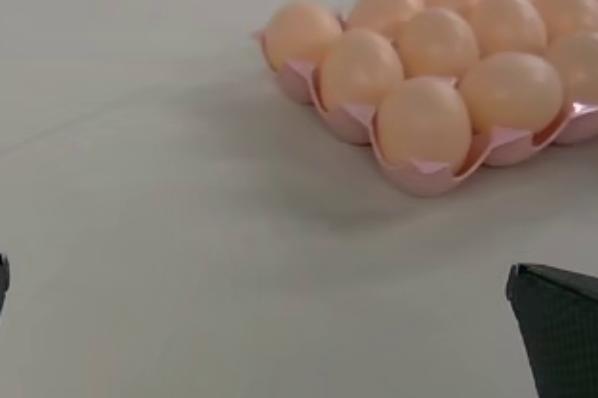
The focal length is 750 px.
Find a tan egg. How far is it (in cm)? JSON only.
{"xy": [438, 44], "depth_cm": 33.1}
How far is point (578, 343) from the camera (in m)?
0.086
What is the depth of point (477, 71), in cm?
32.0
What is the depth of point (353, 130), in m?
0.325
